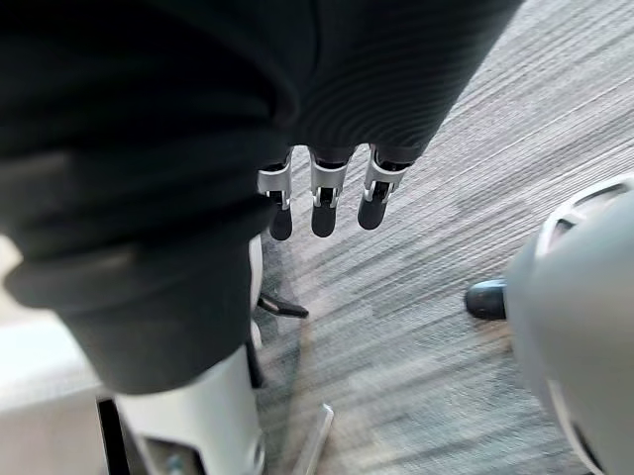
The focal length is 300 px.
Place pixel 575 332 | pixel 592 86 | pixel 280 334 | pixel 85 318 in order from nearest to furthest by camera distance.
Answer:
pixel 85 318 < pixel 575 332 < pixel 592 86 < pixel 280 334

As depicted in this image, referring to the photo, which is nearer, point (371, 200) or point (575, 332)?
point (371, 200)

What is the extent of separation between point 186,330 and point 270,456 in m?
0.78

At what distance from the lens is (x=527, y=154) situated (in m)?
0.53

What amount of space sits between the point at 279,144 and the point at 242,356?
0.05 m

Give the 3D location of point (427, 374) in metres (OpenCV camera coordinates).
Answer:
(0.223, 0.234, 0.564)

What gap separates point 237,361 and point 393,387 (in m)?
0.60

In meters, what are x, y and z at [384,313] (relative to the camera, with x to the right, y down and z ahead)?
(0.155, 0.129, 0.610)

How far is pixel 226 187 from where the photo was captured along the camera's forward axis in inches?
2.21

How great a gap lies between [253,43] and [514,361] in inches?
24.61

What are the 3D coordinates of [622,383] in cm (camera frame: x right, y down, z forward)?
(19.5, 8.3, 18.2)

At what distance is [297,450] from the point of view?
0.66 m

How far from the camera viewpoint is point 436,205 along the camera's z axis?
586 millimetres

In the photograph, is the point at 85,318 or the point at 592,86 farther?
the point at 592,86

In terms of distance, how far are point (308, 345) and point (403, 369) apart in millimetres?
208

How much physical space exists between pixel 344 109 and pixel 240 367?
0.218ft

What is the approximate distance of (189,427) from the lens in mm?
71

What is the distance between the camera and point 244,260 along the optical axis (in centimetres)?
6.6

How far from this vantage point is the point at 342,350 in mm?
642

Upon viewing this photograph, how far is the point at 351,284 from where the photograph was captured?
648 millimetres

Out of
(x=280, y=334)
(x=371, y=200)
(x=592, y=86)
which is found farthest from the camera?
(x=280, y=334)

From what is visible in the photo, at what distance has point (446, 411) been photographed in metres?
0.55
